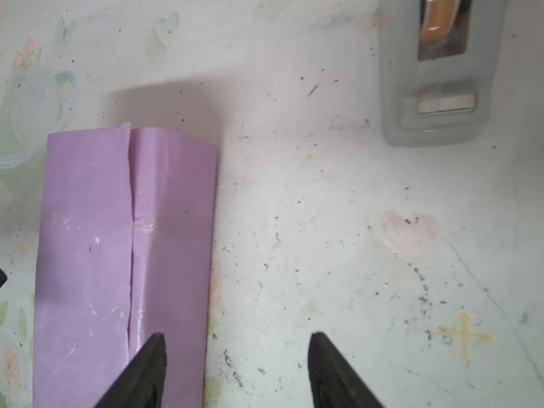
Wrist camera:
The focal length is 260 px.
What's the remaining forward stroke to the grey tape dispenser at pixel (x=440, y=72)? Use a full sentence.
In the pointing direction, the distance still to close between the jaws and the grey tape dispenser at pixel (x=440, y=72) is 10.2 centimetres.
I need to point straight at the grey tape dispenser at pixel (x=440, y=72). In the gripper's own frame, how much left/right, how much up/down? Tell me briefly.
You'd move 12.0 centimetres right and 8.1 centimetres up.
